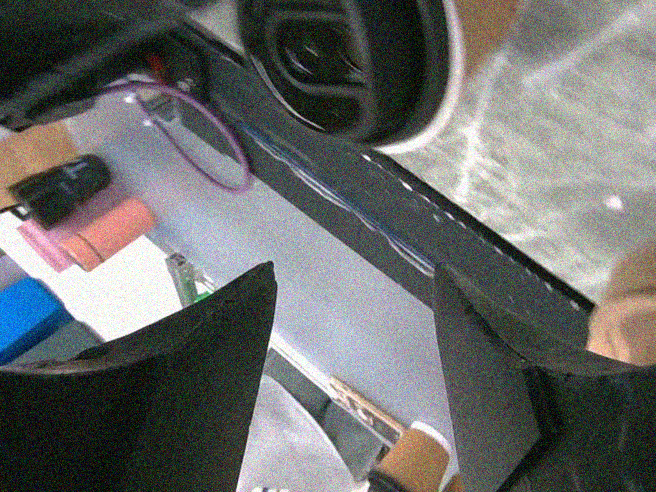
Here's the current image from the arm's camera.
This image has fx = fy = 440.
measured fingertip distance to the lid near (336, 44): 7.7 cm
